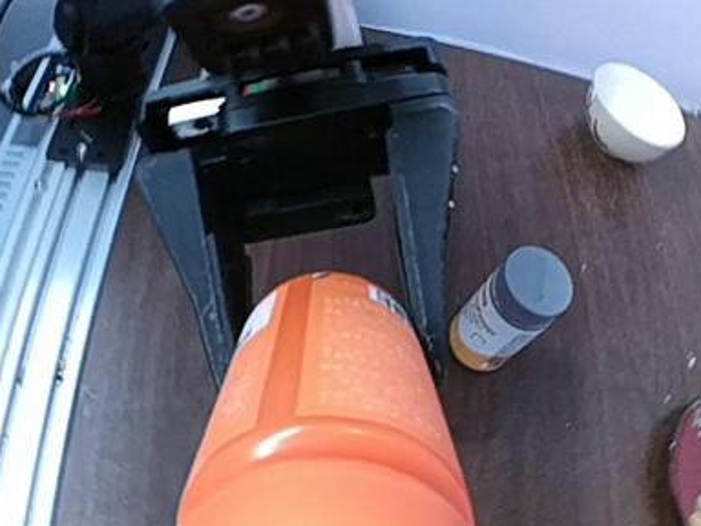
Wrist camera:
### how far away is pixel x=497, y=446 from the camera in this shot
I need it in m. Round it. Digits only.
0.45

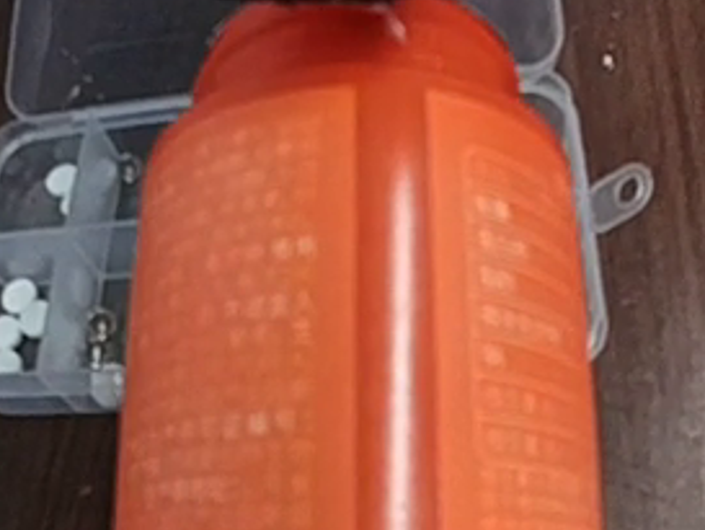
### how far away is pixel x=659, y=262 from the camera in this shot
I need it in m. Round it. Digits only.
0.17

